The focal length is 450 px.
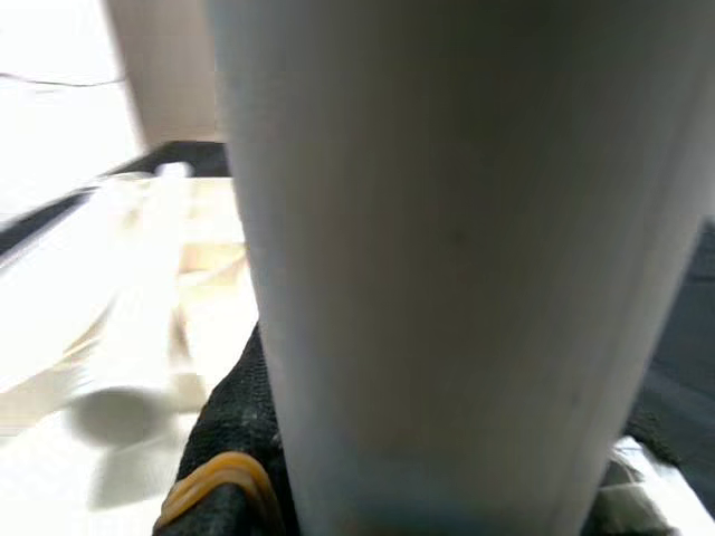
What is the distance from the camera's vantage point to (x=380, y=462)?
0.065m

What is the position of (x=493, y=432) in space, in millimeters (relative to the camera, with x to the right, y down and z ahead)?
(18, 23, 61)

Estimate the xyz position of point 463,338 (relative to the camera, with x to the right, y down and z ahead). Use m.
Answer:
(0.013, 0.009, 0.054)

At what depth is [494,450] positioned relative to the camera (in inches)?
2.48

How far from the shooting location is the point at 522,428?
0.199 ft

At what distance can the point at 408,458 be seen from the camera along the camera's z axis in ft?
0.213

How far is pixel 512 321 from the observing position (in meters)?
0.052

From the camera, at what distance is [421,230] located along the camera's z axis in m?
0.049

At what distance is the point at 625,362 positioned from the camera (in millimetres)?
60

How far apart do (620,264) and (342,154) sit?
0.034 m

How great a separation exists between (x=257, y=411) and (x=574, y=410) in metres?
0.044

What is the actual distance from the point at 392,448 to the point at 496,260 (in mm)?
32

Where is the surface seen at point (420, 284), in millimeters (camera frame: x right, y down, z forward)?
(7, 2, 51)

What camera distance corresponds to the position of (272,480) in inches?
2.49

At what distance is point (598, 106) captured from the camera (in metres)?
0.046

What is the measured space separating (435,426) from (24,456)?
0.857 ft

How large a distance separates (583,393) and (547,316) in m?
0.015
